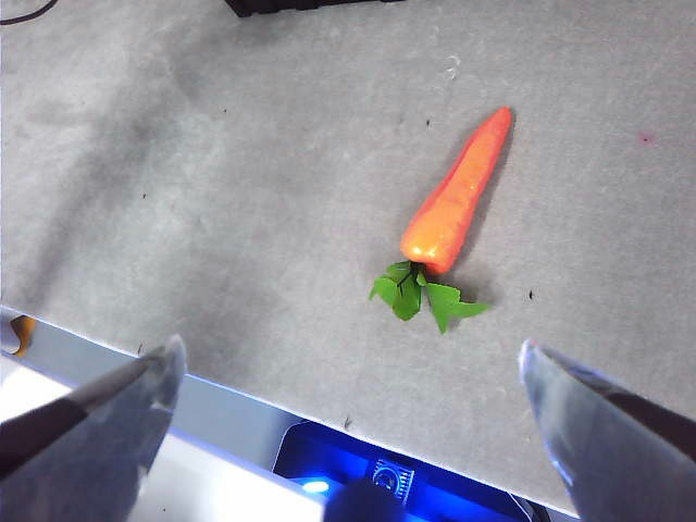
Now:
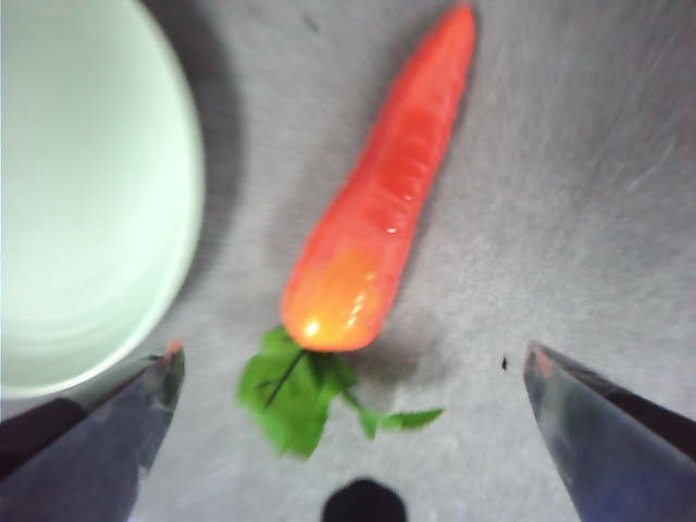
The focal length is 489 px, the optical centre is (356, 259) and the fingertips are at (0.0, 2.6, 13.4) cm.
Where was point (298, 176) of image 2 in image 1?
[415, 194]
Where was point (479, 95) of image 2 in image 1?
[514, 148]
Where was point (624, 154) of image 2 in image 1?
[597, 174]
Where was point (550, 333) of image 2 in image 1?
[559, 274]
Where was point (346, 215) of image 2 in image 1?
[437, 198]
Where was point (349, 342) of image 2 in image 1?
[436, 256]
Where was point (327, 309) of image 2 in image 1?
[425, 237]
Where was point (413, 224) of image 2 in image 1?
[474, 202]
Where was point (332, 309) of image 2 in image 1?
[427, 237]
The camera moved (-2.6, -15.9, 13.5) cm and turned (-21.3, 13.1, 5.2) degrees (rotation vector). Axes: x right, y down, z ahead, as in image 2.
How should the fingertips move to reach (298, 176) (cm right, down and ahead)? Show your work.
In image 1: (415, 194)
Lens distortion: small
With the camera's turn undone = (415, 194) rotated by (21.3, -13.1, -5.2) degrees = (286, -12)
Shift in y = -12 - 176 = -188 px
Pixels from centre = -12 - 259 = -271 px
Depth = (focal length * move down - pixels from centre * move ahead) / shift = (489 * (-15.9) - (-271) * 13.5) / (-188) = (-7775.1 - (-3658.5)) / (-188) = -4116.6 / (-188) = 21.9 cm
Right of the camera = (x - centre x) * depth / focal length = (298 - 356) * 21.9 / 489 = -2.6 cm
Down from the camera = (y - centre y) * depth / focal length = (176 - 259) * 21.9 / 489 = -3.7 cm
From the fingertips = (right, down, depth) - fingertips = (-2.6, -3.7, 21.9) - (0.0, 2.6, 13.4) = (-2.6, -6.3, 8.5) cm
Would the fingertips close on that exact spot? no
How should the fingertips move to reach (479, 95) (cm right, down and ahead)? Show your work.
In image 1: (514, 148)
Lens distortion: small
With the camera's turn undone = (514, 148) rotated by (21.3, -13.1, -5.2) degrees = (392, -72)
Shift in y = -72 - 95 = -167 px
Pixels from centre = -72 - 259 = -331 px
Depth = (focal length * move down - pixels from centre * move ahead) / shift = (489 * (-15.9) - (-331) * 13.5) / (-167) = (-7775.1 - (-4468.5)) / (-167) = -3306.6 / (-167) = 19.8 cm
Right of the camera = (x - centre x) * depth / focal length = (479 - 356) * 19.8 / 489 = 5.0 cm
Down from the camera = (y - centre y) * depth / focal length = (95 - 259) * 19.8 / 489 = -6.6 cm
From the fingertips = (right, down, depth) - fingertips = (5.0, -6.6, 19.8) - (0.0, 2.6, 13.4) = (5.0, -9.2, 6.4) cm
Would the fingertips close on that exact spot? no
